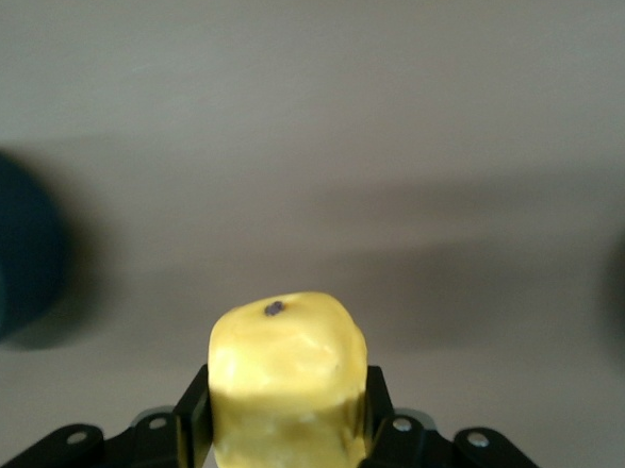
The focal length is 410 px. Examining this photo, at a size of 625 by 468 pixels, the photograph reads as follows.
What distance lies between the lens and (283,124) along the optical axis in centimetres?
30.3

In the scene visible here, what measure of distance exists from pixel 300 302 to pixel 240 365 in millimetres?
29

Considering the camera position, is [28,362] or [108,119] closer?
[108,119]

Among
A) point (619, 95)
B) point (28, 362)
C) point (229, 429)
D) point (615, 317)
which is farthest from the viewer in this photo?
point (28, 362)

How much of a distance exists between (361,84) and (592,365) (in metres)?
0.290

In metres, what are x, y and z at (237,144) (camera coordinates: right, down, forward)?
(-0.055, -0.067, 0.309)

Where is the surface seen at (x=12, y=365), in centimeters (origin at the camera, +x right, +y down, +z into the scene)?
(-27.0, 11.8, 37.2)

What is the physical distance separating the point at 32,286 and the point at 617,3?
454mm

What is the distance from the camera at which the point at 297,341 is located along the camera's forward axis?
131 millimetres

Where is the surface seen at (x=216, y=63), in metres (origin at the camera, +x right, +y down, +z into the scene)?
(-0.069, -0.123, 0.296)

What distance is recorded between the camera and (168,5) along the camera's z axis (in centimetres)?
29.0

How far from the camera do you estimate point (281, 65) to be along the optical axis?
29.3cm

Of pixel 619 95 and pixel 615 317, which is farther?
pixel 615 317

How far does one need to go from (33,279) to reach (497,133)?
1.173 ft

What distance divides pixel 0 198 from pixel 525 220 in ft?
1.251

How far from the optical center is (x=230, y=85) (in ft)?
0.982

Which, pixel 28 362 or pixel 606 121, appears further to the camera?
pixel 28 362

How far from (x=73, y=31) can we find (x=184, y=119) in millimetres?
99

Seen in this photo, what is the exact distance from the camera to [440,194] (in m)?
0.305

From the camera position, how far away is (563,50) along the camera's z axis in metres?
0.276

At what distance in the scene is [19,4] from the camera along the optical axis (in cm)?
29.8

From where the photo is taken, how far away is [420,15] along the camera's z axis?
278mm

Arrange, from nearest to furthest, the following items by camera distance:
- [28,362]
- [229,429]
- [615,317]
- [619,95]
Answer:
1. [229,429]
2. [619,95]
3. [615,317]
4. [28,362]
